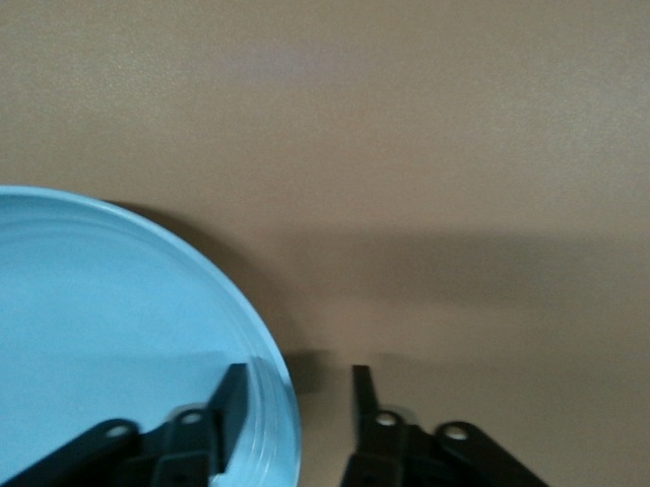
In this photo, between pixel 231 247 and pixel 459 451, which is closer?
pixel 459 451

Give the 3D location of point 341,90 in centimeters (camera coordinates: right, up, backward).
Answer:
(0.6, 6.0, -15.3)

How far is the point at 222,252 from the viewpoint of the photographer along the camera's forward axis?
6.49 inches

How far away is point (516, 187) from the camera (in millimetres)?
162

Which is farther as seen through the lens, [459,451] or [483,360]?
[483,360]

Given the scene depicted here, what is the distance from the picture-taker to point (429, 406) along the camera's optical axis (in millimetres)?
180

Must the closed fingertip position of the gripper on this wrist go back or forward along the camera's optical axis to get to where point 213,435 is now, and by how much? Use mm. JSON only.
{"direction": "back", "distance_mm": 44}

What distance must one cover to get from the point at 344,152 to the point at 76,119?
107 mm

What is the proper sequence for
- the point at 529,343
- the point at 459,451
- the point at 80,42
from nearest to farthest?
the point at 459,451 → the point at 80,42 → the point at 529,343

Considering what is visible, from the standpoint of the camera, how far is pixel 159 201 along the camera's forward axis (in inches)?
6.32

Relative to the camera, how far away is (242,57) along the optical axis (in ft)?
0.493

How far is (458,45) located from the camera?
15.1cm

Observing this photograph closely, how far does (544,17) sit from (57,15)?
0.185 metres

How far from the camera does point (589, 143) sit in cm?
15.9

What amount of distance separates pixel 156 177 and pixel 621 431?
9.45 inches

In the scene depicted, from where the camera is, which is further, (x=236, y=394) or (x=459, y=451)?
(x=236, y=394)

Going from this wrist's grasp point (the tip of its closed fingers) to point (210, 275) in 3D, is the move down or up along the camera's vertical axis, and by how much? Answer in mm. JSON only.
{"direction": "up", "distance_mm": 48}

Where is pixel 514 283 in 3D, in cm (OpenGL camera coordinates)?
(8.1, -1.7, -17.0)

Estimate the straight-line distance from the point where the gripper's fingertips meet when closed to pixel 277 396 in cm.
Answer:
1.1

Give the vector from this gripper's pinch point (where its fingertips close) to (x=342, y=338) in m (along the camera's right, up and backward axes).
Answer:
(0.018, 0.019, -0.009)

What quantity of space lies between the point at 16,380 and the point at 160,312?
0.073 m

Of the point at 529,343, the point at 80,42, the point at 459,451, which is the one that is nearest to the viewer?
the point at 459,451

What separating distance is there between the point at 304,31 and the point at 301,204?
0.066 meters

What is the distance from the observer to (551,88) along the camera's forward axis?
0.155m

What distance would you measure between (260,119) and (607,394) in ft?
0.652

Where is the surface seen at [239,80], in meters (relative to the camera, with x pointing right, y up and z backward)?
(-0.034, 0.064, -0.152)

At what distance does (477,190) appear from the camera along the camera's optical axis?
0.162 meters
